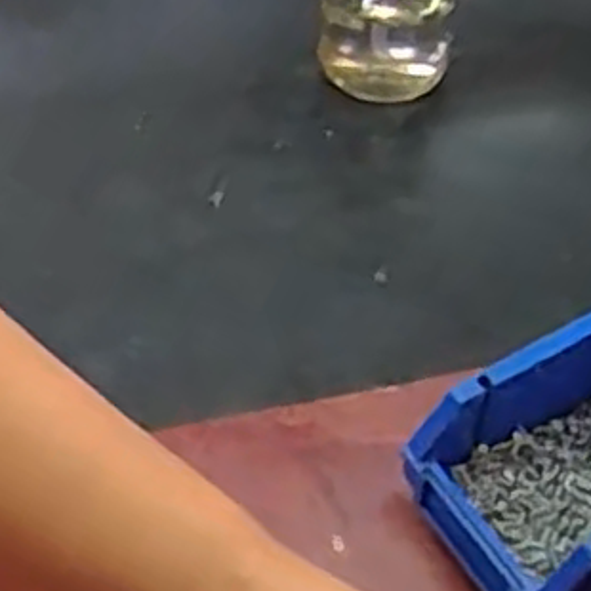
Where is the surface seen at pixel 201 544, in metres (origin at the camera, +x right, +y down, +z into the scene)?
(-0.026, 0.067, 0.317)

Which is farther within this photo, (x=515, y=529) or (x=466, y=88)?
(x=466, y=88)

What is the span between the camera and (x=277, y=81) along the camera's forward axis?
0.869 meters

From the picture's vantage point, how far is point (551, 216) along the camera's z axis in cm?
78.1

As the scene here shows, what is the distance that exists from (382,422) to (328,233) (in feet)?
0.568

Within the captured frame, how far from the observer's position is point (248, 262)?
74.9 cm

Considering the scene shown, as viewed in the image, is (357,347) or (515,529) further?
(357,347)

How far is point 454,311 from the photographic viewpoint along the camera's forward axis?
0.727 meters

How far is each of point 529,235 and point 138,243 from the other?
0.259 meters

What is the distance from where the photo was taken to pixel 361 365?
2.368ft

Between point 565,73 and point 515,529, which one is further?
point 565,73

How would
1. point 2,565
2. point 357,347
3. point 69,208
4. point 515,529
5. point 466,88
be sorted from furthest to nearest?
point 466,88, point 69,208, point 357,347, point 515,529, point 2,565

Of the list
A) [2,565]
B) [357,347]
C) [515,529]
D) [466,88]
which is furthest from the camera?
[466,88]

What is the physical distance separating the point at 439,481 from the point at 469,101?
40.3 cm

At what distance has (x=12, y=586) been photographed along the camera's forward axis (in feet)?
1.124

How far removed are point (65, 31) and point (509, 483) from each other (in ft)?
1.738

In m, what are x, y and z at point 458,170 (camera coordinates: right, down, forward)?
(0.113, -0.088, 0.806)

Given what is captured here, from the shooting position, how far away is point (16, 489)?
33.0 centimetres

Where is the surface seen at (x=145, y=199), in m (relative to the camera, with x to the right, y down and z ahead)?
(-0.102, -0.065, 0.772)

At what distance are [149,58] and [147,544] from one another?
626 millimetres

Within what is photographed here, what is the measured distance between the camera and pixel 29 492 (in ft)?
1.079

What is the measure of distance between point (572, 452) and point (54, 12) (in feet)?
1.835

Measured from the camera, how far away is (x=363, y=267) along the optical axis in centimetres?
74.3
